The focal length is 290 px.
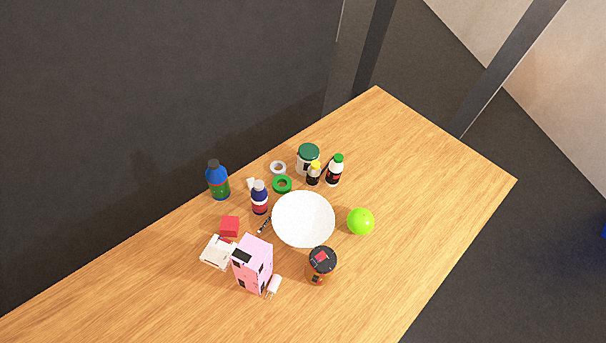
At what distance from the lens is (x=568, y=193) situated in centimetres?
214.4

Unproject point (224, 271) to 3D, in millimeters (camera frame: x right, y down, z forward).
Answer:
(-210, 269, 780)

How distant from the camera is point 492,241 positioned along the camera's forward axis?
1853 millimetres

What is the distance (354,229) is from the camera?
33.10 inches

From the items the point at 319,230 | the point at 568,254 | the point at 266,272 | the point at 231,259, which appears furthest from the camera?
the point at 568,254

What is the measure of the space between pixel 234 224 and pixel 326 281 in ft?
0.96

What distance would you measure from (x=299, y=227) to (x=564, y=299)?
1.81 metres

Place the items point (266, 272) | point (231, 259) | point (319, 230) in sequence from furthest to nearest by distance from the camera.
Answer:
1. point (319, 230)
2. point (266, 272)
3. point (231, 259)

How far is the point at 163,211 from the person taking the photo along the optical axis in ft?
4.26

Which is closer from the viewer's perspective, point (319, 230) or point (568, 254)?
point (319, 230)

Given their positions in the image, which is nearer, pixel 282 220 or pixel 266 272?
pixel 266 272

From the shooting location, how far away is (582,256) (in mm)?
1850

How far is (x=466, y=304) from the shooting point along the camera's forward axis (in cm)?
160.7

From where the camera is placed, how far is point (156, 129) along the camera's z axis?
3.249 feet

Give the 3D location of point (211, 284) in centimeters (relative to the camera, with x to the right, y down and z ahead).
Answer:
(-24.0, 29.6, 76.1)

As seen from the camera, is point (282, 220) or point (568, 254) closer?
point (282, 220)

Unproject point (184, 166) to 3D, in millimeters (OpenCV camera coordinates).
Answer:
(-489, -22, 1205)

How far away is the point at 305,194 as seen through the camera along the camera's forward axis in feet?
2.96

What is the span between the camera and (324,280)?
0.74m

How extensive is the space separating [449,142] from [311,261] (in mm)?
792

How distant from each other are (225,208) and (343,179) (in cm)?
39.9

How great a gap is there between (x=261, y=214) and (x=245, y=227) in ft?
0.20

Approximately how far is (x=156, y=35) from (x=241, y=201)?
0.52 meters
